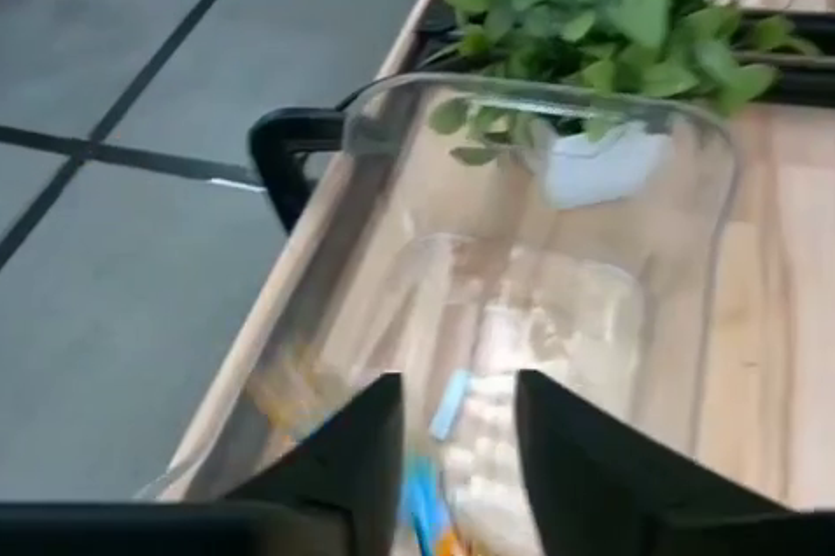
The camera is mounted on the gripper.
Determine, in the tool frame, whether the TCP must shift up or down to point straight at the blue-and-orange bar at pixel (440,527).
down

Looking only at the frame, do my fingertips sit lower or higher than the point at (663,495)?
higher

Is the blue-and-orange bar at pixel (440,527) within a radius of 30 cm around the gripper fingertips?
yes

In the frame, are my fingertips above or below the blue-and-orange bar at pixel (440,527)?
above

